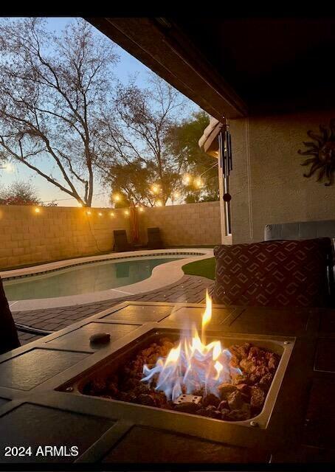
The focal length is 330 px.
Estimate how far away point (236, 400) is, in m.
0.751
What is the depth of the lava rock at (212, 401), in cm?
79.2
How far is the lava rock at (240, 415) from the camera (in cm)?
66.7
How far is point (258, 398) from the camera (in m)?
0.760
